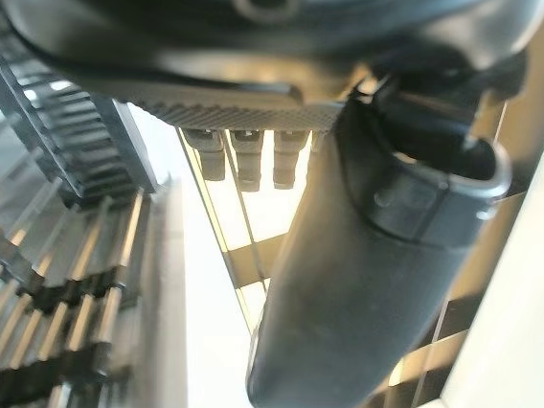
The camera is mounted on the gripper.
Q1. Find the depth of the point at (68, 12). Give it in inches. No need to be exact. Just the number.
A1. 2

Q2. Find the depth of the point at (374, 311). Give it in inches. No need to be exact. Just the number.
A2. 3

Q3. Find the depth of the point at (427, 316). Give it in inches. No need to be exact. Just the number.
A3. 3

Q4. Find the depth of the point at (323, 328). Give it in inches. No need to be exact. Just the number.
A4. 3

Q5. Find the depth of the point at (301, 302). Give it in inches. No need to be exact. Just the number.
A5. 3

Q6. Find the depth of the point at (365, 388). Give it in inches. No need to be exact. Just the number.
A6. 3

